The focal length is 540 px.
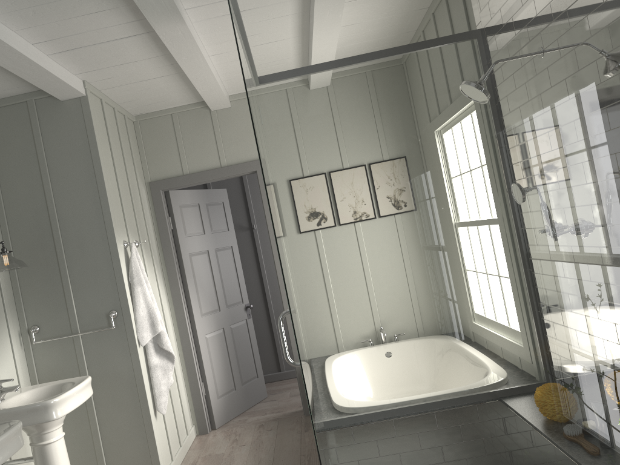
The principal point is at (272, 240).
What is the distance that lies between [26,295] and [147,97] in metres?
1.73

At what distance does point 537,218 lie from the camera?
1.60 meters

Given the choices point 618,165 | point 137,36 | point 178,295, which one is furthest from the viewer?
point 178,295

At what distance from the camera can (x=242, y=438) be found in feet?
14.0

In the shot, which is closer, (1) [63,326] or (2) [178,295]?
(1) [63,326]

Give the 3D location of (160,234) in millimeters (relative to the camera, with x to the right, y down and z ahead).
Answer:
(-958, -59, 4560)

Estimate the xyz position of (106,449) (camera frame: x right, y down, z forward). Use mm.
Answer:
(-1108, 1393, 3573)

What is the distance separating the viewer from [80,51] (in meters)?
3.09

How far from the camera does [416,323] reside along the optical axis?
1.62m

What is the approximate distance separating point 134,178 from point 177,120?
663mm

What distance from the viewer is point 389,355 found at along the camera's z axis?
163 cm

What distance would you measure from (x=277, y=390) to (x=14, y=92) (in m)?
3.62

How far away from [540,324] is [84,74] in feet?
10.0

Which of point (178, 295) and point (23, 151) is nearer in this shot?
point (23, 151)

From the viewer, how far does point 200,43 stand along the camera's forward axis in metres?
3.25

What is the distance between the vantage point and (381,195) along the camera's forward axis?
64.1 inches

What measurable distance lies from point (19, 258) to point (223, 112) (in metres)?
2.00

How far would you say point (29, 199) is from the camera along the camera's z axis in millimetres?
3597

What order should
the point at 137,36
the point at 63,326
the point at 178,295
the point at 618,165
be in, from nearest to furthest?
the point at 618,165 < the point at 137,36 < the point at 63,326 < the point at 178,295

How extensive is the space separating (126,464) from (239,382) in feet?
5.10

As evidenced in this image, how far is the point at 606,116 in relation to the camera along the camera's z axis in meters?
1.59

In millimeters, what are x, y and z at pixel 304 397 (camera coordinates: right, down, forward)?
(265, 1317, 4499)

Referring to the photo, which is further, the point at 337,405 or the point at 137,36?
the point at 137,36
